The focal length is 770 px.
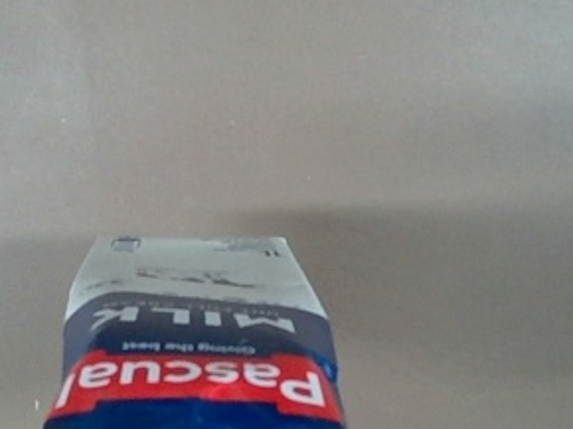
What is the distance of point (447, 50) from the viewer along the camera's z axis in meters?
0.436

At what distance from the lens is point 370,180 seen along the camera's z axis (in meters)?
0.442

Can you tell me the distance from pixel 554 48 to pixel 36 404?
1.186 feet

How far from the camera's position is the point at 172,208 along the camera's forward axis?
0.436 m

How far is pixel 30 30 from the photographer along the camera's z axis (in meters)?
0.418

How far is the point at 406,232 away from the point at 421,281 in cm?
3.1

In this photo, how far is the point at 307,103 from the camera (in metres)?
0.434

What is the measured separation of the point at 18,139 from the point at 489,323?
0.959 feet

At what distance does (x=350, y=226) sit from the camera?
1.460 ft

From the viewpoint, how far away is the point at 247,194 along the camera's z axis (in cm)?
43.8

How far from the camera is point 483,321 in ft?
1.504

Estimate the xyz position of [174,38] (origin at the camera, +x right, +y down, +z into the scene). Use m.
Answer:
(-0.062, -0.096, 0.424)

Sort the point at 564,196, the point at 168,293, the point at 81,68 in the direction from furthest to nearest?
the point at 564,196 → the point at 81,68 → the point at 168,293

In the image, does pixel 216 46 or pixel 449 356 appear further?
pixel 449 356

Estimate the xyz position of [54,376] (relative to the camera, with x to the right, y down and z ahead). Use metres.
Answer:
(-0.139, 0.097, 0.444)

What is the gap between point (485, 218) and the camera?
450 mm

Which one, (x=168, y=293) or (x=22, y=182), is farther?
(x=22, y=182)

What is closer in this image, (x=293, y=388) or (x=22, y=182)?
(x=293, y=388)

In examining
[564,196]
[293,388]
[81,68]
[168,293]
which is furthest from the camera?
[564,196]

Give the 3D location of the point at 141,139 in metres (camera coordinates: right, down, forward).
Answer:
(-0.082, -0.042, 0.430)

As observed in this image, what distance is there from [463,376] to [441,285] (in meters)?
0.058

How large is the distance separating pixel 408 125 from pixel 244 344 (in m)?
0.311

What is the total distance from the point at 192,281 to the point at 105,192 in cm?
26.9
